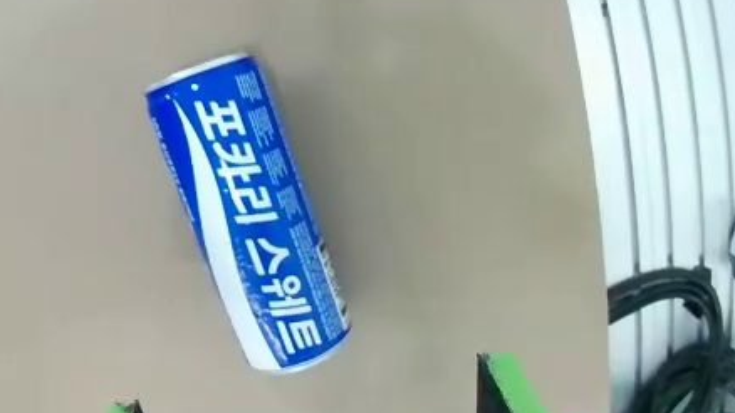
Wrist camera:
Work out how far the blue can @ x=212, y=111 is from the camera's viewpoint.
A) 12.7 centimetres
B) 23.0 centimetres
B)

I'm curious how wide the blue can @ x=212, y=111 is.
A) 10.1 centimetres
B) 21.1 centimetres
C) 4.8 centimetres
C)

